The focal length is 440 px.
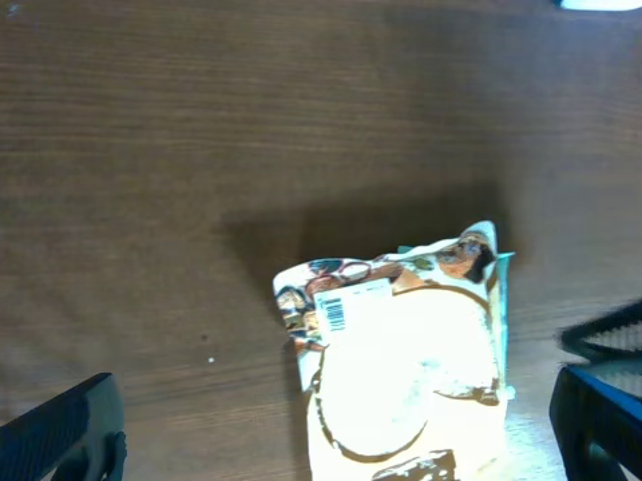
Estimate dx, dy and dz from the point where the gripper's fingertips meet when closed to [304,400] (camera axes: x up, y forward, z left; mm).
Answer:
(-75, 201, 14)

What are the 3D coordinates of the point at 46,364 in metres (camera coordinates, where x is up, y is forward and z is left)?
(-0.078, 0.277, 0.173)

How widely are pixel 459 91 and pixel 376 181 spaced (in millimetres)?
96

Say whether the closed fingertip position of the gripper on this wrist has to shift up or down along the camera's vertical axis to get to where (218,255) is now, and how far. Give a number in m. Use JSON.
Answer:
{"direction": "up", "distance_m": 0.024}

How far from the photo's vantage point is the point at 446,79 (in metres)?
0.322

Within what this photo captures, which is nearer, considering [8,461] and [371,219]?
[8,461]

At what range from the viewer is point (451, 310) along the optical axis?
283 mm

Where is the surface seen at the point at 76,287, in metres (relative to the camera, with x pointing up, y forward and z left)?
(-0.030, 0.278, 0.154)

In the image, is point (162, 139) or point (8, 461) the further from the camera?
point (162, 139)

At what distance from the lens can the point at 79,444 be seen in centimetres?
8.2

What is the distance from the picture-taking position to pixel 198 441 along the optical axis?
0.990ft

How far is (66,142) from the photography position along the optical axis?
0.271 metres

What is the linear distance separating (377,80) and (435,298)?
0.159 m

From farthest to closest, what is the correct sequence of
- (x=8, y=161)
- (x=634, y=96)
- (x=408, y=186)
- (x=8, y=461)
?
1. (x=634, y=96)
2. (x=408, y=186)
3. (x=8, y=161)
4. (x=8, y=461)

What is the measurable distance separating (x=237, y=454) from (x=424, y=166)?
0.819ft

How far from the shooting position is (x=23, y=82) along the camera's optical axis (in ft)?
0.865

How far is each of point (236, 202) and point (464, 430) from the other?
23.2 centimetres

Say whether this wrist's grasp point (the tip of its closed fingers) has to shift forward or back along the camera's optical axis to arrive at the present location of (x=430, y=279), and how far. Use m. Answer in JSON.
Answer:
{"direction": "forward", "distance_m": 0.183}

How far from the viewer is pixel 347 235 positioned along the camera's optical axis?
12.36 inches

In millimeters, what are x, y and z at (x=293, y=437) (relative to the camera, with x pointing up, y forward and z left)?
(-144, 317, 20)

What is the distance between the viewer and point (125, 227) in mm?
282

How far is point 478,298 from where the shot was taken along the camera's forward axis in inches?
11.23

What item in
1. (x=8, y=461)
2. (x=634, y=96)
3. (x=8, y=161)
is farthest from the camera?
(x=634, y=96)

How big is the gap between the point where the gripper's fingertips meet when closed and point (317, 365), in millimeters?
201

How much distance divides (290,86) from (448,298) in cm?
17.8

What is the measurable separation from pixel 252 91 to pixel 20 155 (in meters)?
0.145
